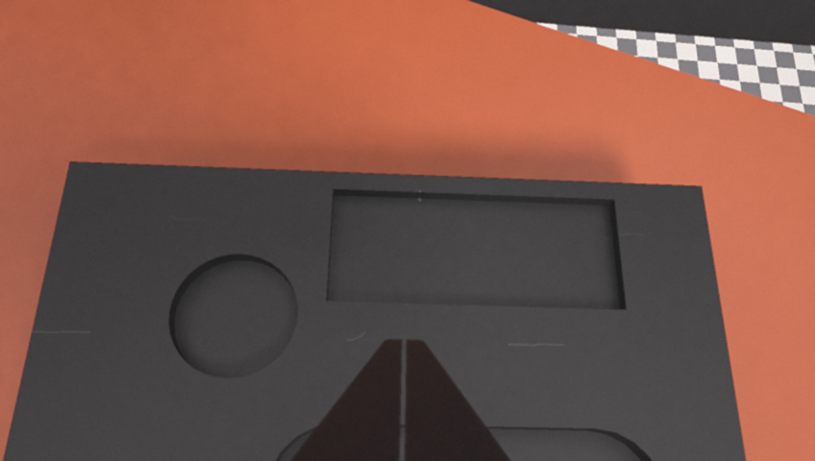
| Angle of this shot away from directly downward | 22° |
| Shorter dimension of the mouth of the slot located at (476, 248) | 1.4 inches |
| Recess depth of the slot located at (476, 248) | 0.2 inches |
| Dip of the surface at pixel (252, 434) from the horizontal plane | 0° |
